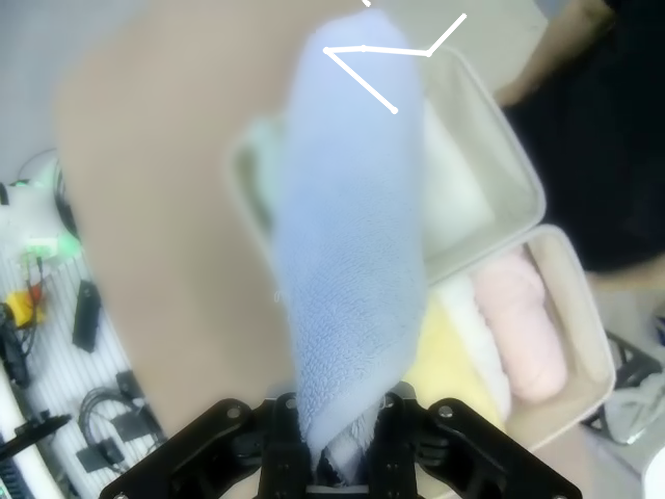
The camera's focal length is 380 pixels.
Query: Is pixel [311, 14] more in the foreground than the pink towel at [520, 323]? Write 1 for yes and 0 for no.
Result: 0
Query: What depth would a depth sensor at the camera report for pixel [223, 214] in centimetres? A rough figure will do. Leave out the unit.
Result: 51
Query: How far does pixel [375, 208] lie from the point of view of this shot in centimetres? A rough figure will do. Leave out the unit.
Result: 12
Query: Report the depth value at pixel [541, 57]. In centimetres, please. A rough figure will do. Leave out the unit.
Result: 48
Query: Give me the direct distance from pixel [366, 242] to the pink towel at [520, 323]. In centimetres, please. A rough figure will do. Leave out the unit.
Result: 37
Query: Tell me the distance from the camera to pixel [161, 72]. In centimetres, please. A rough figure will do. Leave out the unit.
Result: 52
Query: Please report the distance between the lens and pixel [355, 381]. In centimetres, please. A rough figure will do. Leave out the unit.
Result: 9
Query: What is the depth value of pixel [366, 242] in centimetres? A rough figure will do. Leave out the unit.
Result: 11
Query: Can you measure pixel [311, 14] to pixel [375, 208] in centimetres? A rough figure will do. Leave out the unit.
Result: 53
